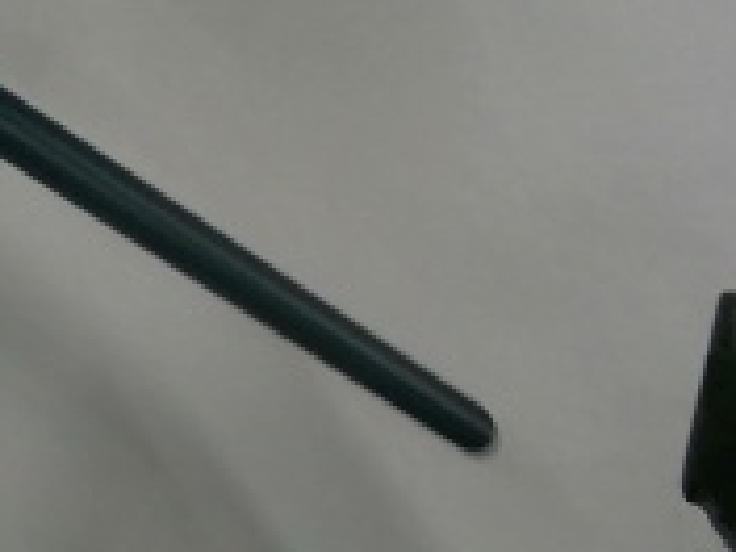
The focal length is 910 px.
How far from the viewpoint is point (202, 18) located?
0.166 metres

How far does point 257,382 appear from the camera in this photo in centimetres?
14.6

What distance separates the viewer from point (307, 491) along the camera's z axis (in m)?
0.142

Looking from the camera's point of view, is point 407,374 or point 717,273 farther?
point 717,273

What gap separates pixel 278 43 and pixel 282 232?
1.48 inches

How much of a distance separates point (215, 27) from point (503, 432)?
0.087m

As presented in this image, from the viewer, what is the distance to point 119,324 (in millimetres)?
142

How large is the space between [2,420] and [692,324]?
0.392ft

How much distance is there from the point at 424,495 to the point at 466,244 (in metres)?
0.045

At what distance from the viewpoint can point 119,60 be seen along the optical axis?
0.517 feet

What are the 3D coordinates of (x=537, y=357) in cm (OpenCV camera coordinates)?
(2.7, 1.4, 16.3)

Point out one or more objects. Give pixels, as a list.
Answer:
- handle (123,202)

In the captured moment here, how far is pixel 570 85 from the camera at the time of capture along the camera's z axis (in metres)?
0.185

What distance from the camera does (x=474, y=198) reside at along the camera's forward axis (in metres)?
0.170

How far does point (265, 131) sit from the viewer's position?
0.531ft

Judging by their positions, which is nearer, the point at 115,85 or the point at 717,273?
the point at 115,85

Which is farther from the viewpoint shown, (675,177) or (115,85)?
(675,177)

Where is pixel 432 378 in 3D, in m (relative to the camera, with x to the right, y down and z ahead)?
(0.010, 0.017, 0.155)
